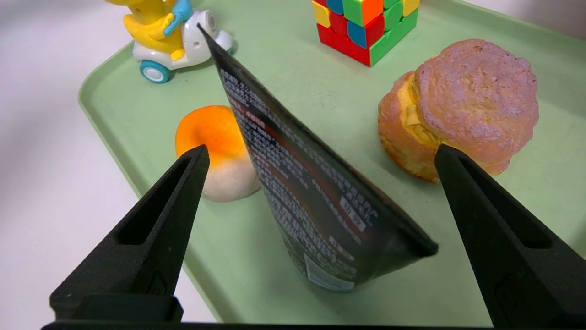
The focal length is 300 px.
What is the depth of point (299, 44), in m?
0.258
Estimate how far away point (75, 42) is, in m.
0.363
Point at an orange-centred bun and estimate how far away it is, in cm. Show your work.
Location: (208, 126)
Endpoints: (195, 110), (230, 201)
Apparent span = √((230 - 195)² + (201 - 110)²) = 97 px
Actual span ≈ 6.1 cm
Depth = focal length · actual span / apparent span = 300 · 6.1 / 97 = 18.9 cm
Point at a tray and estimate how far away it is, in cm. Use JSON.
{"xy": [251, 284], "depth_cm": 17.2}
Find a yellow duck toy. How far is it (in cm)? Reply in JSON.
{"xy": [151, 17], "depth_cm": 22.8}
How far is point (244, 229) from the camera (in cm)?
18.9
